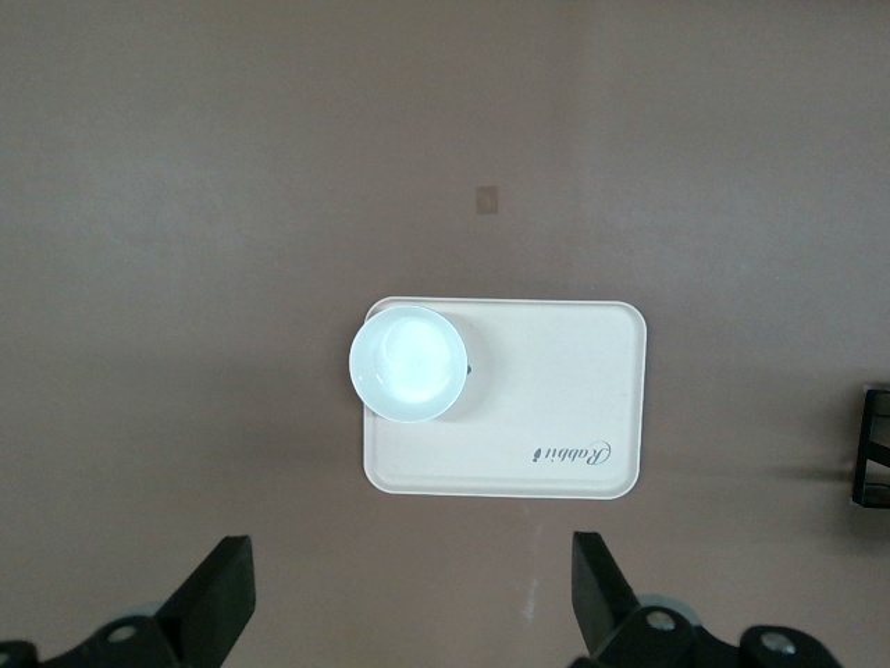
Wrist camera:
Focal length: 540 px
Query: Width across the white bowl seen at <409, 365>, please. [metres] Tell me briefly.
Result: Around 0.122 metres, I'd say.
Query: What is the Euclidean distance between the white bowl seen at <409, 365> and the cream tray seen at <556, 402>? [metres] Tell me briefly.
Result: About 0.168 metres apart.
